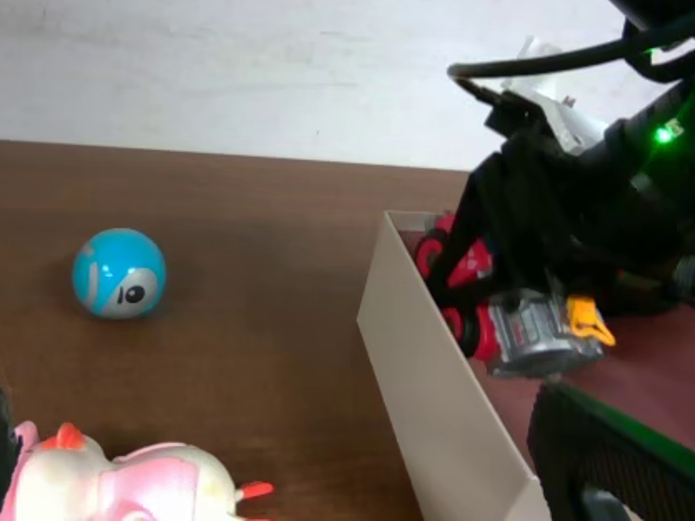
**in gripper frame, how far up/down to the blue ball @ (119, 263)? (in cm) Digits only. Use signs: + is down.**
9.7

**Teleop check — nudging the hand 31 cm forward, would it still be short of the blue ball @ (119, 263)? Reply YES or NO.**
NO

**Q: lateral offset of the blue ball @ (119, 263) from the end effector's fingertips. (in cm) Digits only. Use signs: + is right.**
-9.8

